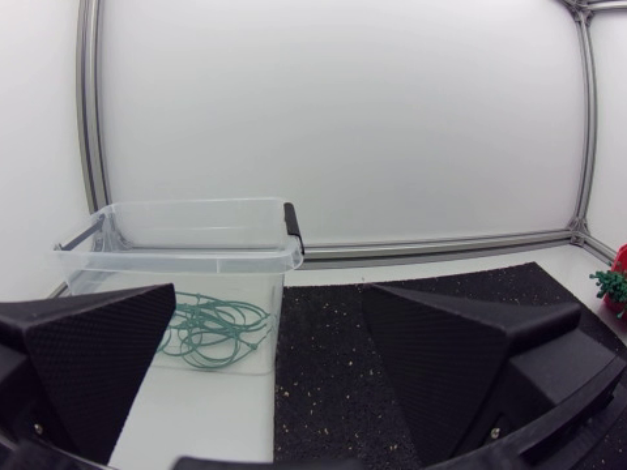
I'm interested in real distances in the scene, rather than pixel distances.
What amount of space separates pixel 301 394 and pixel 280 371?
4.3 cm

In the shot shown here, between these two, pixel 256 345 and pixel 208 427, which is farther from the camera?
pixel 256 345

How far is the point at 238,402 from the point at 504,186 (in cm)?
72.0

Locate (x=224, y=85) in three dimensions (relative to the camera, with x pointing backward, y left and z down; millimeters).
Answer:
(-472, 156, -272)

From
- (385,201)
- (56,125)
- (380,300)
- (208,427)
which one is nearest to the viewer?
(380,300)

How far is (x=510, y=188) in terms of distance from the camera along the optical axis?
630 millimetres

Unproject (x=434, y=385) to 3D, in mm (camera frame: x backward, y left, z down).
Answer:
(-66, -33, 39)

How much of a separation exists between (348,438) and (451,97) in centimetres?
61.5

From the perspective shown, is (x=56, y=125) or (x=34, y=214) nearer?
(x=34, y=214)

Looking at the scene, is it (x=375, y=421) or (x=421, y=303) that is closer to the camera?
(x=421, y=303)

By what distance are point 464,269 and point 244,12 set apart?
2.210 ft

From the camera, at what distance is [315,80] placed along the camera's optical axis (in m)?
0.490

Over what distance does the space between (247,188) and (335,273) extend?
236 mm

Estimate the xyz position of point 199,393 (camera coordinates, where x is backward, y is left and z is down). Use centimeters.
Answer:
(-28.9, 12.3, 18.7)

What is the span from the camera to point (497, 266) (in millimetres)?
588

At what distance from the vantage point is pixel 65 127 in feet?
1.231

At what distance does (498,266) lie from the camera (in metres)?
0.584

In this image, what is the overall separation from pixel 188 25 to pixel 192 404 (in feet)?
1.988

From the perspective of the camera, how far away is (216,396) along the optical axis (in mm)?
289

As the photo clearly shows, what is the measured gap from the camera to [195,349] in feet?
1.095

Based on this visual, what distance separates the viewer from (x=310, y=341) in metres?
0.376

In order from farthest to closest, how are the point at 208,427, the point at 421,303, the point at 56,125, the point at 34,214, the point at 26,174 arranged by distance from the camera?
the point at 56,125
the point at 34,214
the point at 26,174
the point at 208,427
the point at 421,303

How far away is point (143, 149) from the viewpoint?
494mm
